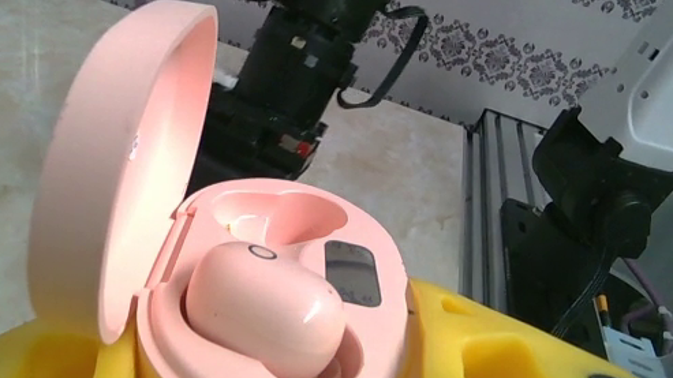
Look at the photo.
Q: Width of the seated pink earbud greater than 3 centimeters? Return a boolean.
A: False
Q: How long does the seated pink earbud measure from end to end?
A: 2.1 centimeters
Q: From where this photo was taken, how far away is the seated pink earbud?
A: 6.6 centimeters
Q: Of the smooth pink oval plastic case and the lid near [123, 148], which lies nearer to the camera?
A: The lid
